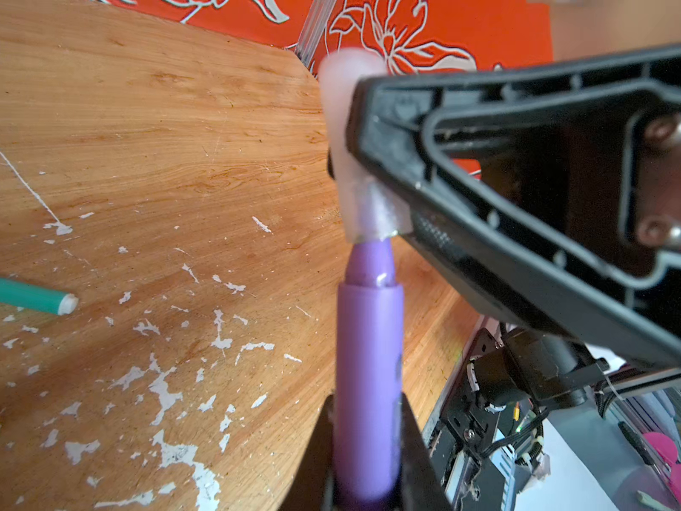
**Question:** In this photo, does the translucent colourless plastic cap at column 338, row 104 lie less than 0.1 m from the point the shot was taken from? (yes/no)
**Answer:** yes

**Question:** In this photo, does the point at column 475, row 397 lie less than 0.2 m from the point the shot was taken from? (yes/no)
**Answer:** no

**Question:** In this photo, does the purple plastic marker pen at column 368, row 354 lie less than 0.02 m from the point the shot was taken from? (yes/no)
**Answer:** no

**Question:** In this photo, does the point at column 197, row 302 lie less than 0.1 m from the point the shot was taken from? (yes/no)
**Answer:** no

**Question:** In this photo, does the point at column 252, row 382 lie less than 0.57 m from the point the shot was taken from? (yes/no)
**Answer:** yes

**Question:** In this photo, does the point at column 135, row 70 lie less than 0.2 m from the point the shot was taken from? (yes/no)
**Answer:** no

